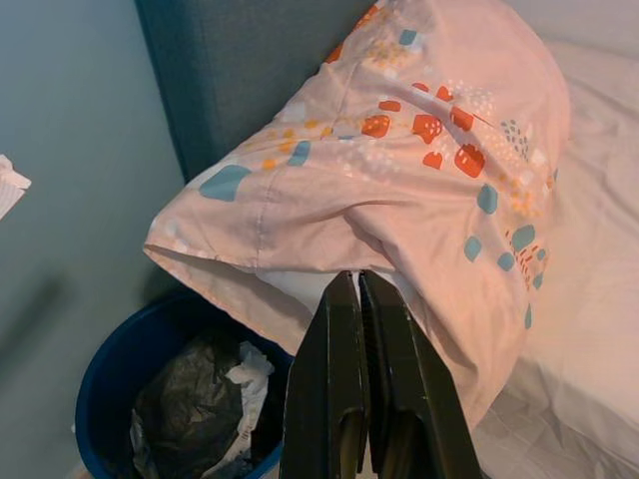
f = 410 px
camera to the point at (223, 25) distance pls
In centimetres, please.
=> 39
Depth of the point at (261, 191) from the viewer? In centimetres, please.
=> 37
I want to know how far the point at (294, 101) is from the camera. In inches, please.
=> 19
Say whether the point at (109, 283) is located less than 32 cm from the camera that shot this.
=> No
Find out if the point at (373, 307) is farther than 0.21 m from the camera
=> No
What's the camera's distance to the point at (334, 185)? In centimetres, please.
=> 36
